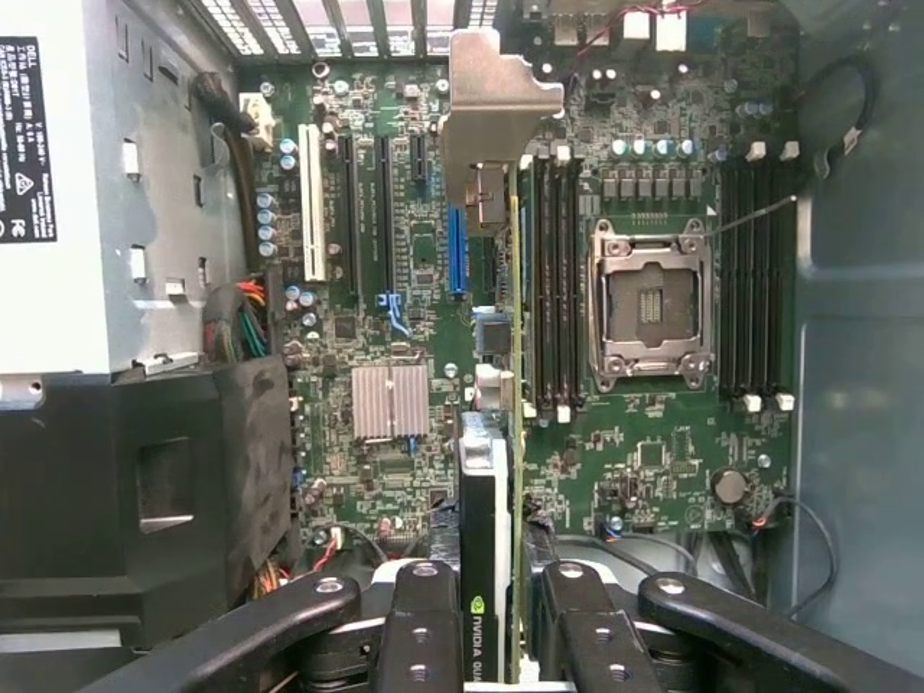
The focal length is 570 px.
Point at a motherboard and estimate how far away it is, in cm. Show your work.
Location: (653, 316)
Edges: (283, 292), (791, 267)
Size in the image = √((791 - 283)² + (292 - 267)²) = 509 px
Physical size ≈ 30.3 cm
Depth = focal length · physical size / size in the image = 570 · 30.3 / 509 = 33.9 cm
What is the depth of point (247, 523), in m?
0.250
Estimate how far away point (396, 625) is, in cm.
8.7
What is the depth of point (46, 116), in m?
0.182
